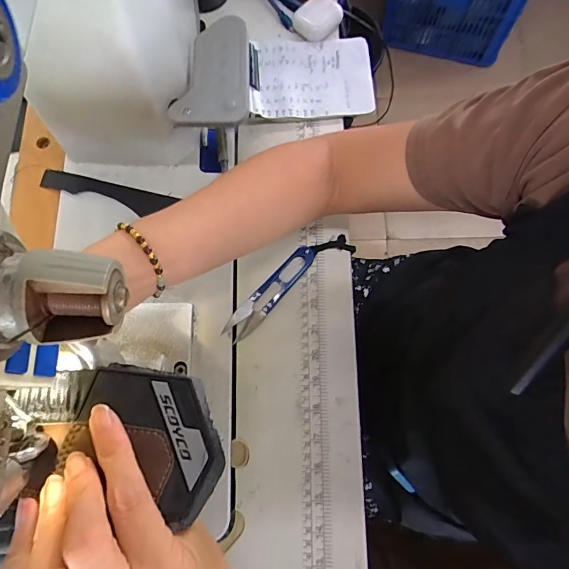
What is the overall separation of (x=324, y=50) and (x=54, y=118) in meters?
0.308

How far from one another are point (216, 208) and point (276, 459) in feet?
0.770

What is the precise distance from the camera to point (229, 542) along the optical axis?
1.197 feet

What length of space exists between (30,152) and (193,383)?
14.80 inches

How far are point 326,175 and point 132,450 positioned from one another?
0.238 m

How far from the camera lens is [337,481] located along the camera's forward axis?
1.206 ft

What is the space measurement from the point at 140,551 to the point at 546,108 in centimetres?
29.3

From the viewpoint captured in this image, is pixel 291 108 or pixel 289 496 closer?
pixel 289 496

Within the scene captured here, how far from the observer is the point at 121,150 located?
418 mm

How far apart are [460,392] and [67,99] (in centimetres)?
38.4

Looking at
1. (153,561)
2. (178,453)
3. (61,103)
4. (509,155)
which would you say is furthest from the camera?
(61,103)

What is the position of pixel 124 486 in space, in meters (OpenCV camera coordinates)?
(-0.069, 0.088, 0.176)

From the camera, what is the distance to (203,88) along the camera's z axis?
1.188 ft

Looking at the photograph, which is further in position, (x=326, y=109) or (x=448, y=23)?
(x=448, y=23)

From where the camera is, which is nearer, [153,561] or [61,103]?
[153,561]

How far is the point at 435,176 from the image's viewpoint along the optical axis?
0.906ft

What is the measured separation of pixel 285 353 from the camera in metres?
0.400

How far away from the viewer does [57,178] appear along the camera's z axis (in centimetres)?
42.9

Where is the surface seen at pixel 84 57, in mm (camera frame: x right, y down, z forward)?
(-143, -163, 291)

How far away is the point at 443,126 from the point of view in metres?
0.272

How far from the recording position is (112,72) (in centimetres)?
30.6

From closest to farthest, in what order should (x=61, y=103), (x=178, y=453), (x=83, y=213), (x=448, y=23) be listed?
1. (x=178, y=453)
2. (x=61, y=103)
3. (x=83, y=213)
4. (x=448, y=23)

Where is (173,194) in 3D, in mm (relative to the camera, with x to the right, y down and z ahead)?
(-119, -97, 436)
